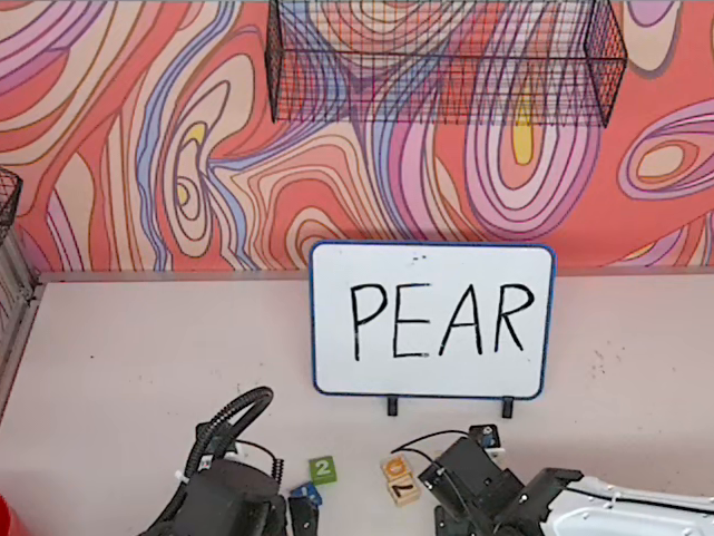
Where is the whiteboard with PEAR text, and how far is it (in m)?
(391, 319), 1.019 m
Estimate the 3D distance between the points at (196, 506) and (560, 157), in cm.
75.3
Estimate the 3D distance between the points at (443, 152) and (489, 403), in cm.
34.8
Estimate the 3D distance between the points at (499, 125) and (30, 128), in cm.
61.4
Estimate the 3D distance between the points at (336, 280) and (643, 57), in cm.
47.1
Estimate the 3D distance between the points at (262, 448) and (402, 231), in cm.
59.2
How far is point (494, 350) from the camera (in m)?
1.035
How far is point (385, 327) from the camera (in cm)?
102.0
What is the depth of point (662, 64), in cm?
102.1
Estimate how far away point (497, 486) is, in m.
0.744
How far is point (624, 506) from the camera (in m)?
0.614
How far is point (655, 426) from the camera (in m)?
1.052
